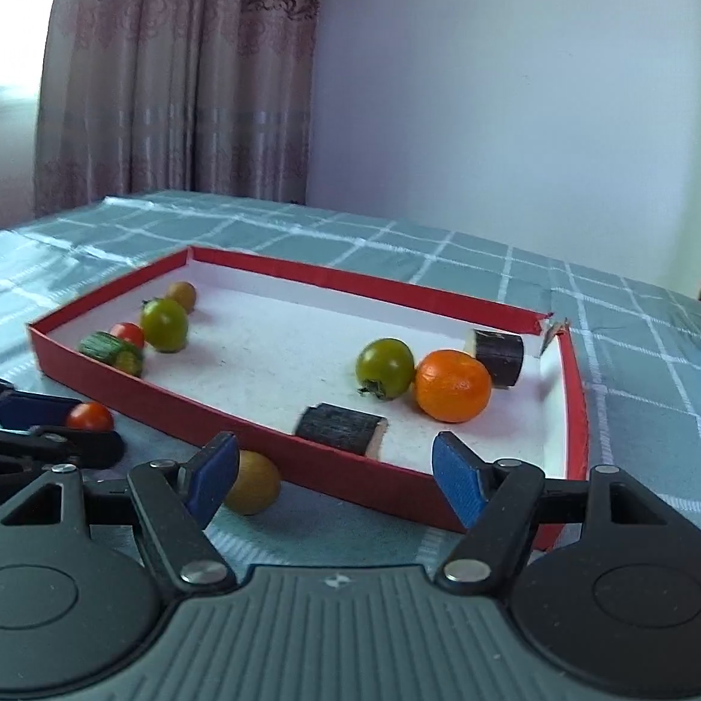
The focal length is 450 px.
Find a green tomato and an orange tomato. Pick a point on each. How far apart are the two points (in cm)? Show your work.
Green tomato: at (386, 364), depth ≈ 25.3 cm
Orange tomato: at (453, 384), depth ≈ 23.9 cm
Offset in the image plane ≈ 3.7 cm
Depth offset = 25.3 - 23.9 = 1.4 cm
Total distance = √(offset in the image plane² + depth offset²) = √(3.7² + 1.4²) = 4.0 cm
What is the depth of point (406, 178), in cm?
124.4
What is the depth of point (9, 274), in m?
0.40
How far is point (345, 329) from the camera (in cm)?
33.8
